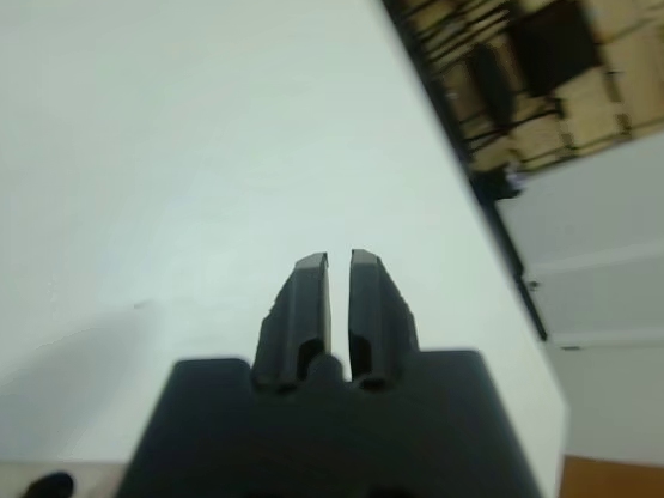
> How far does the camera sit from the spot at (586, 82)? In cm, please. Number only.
220.7
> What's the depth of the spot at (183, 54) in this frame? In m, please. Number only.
0.226
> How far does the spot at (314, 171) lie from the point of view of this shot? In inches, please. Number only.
11.1
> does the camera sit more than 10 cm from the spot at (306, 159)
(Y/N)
Y
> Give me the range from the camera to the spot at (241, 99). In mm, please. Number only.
248
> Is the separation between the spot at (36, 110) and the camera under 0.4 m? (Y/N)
Y
